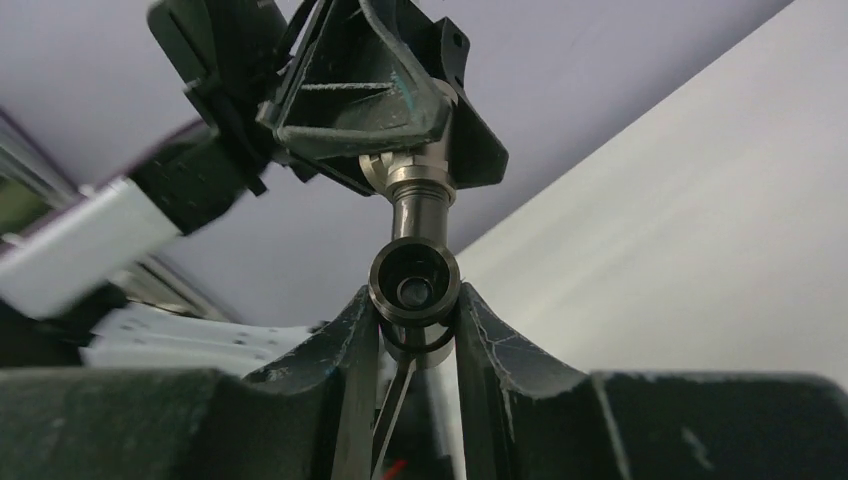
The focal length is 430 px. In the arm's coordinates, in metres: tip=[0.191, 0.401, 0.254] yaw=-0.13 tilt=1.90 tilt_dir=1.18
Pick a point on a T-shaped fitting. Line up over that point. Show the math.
T-shaped fitting: at (414, 281)
Spot straight below the gripper: below the picture
Error right in the picture ~ 0.006 m
Error up in the picture ~ -0.010 m (measured parallel to the ground, though from here the point appears above the landing spot)
Picture right, in the arm's axes = (cos(yaw), sin(yaw)) = (cos(-0.13), sin(-0.13)) = (0.992, -0.130)
Picture up, in the arm's axes = (-sin(yaw), cos(yaw)) = (0.130, 0.992)
Move = error right * picture right + error up * picture up = 0.006 * (0.992, -0.130) + (-0.010) * (0.130, 0.992) = (0.005, -0.011) m
Goal = tip + move = (0.191, 0.401) + (0.005, -0.011) = (0.196, 0.390) m
Distance to move = sqrt(0.005**2 + (-0.011)**2) = 0.012 m
Lined up before moving (within 0.02 m)? 0.012 < 0.02, so yes
